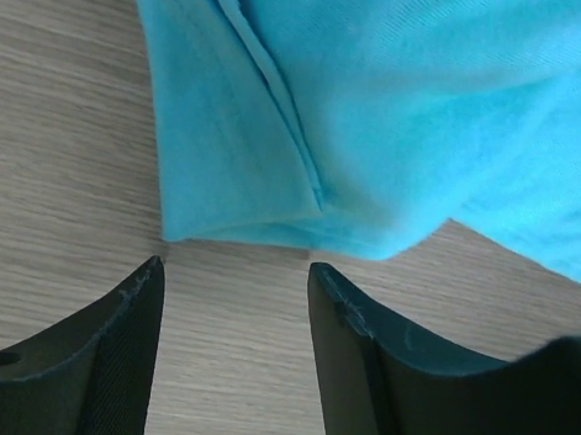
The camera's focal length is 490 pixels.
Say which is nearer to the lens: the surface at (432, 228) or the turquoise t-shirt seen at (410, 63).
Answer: The turquoise t-shirt seen at (410, 63).
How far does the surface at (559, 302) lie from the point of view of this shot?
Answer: 7.5 inches.
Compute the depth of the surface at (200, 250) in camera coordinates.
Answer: 6.0 inches.
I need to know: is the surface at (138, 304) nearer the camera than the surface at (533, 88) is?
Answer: Yes.
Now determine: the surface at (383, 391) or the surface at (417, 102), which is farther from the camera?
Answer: The surface at (417, 102).
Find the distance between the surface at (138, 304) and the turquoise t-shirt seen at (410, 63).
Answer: 3.3 inches.
